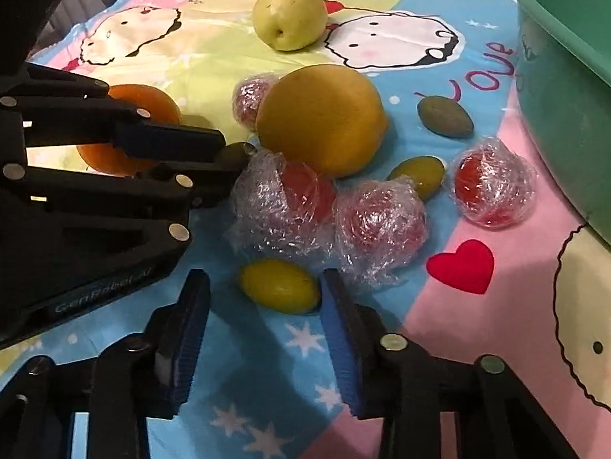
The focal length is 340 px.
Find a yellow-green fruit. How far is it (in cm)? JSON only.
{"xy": [276, 285], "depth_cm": 11.4}
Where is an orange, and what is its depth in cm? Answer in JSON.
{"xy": [110, 160], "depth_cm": 15.7}
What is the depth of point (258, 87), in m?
0.18
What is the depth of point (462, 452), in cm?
5.2
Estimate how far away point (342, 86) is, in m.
0.13
